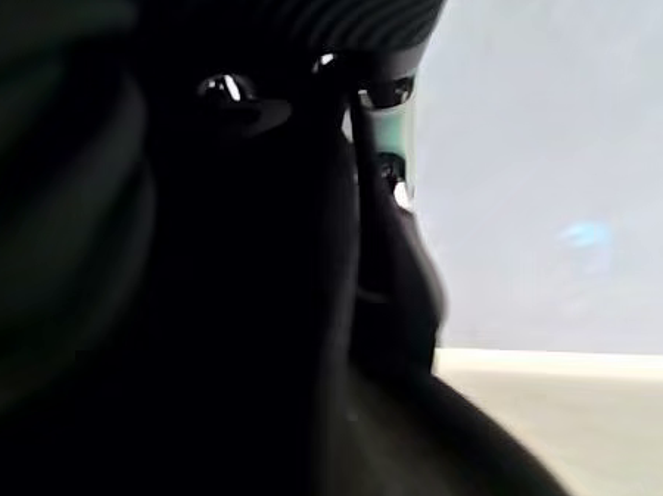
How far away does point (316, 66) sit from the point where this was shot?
74 mm
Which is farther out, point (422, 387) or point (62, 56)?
point (422, 387)
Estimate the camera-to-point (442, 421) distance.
70 mm
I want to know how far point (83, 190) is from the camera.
61 mm
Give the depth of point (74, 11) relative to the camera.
54 mm
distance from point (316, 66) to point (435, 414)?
57 mm
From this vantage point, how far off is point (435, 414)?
70 mm
